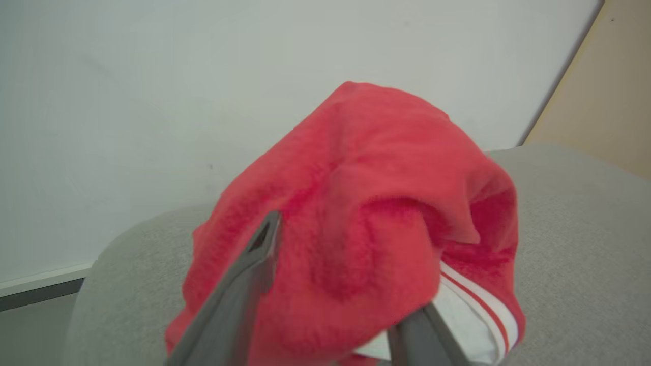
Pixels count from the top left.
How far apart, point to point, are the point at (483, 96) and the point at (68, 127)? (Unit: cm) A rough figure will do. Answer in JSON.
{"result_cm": 94}
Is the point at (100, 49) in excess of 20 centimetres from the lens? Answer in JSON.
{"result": true}
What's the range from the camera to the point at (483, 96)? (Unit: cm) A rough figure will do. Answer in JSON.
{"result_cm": 71}
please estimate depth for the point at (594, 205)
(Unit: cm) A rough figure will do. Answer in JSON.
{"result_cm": 29}
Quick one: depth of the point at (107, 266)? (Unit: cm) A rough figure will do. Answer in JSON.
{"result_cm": 21}
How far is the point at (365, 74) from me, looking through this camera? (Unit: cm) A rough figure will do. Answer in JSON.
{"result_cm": 51}
